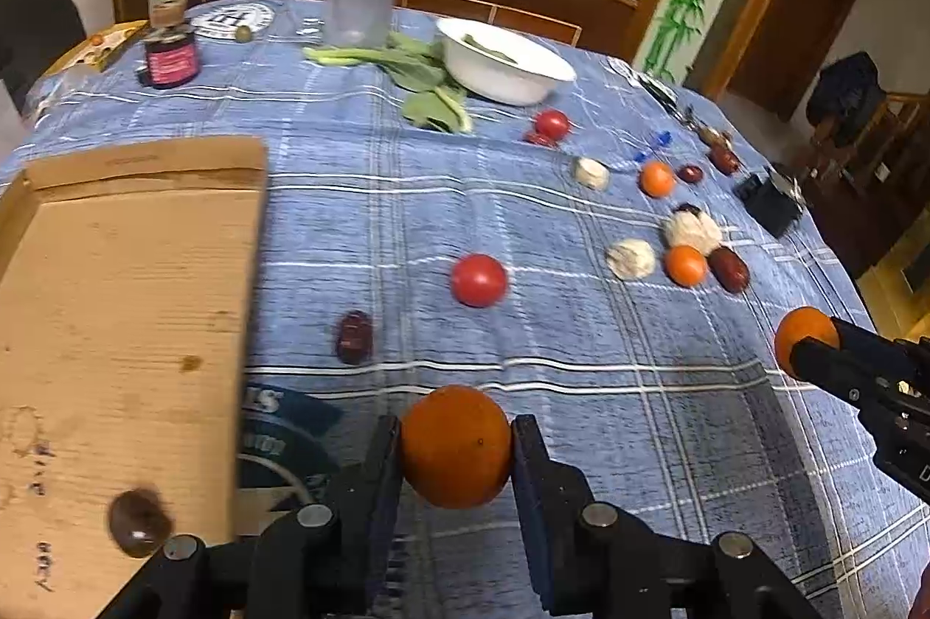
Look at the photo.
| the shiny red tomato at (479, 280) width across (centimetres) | 3.3 |
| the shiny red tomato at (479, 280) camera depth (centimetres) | 24.5 |
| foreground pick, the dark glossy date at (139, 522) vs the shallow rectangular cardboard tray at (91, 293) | dark glossy date |
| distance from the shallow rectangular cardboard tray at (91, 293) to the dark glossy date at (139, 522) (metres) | 0.145 |
